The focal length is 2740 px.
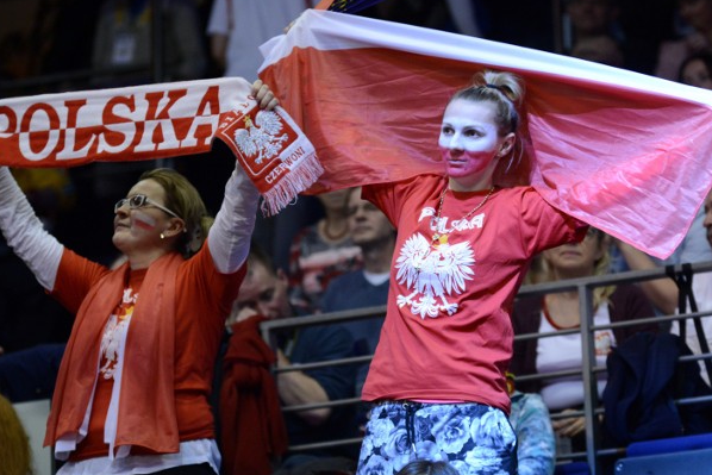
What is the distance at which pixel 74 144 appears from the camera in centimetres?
959

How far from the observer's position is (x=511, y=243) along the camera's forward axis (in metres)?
8.09

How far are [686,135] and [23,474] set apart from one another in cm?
267

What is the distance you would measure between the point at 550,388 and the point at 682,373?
100 cm

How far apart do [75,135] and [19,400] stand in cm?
170

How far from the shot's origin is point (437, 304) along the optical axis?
8000 mm

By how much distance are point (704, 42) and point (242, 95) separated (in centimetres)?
441

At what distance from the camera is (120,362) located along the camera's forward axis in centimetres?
879

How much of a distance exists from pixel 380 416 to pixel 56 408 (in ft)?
4.60

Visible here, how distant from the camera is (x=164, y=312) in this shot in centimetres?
883

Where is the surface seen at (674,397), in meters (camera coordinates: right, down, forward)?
(1.12, 0.56, 9.63)

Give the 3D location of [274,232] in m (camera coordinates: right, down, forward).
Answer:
(-0.41, -0.02, 13.93)

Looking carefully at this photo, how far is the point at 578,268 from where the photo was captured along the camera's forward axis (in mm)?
10948

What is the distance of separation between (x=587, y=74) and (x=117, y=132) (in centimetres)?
180

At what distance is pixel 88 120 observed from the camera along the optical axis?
9613mm

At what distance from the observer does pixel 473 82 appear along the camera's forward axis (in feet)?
29.0

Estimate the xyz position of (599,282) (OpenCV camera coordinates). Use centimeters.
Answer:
(89, 17, 1005)

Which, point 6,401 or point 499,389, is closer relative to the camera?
point 499,389

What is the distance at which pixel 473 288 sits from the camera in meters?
7.97
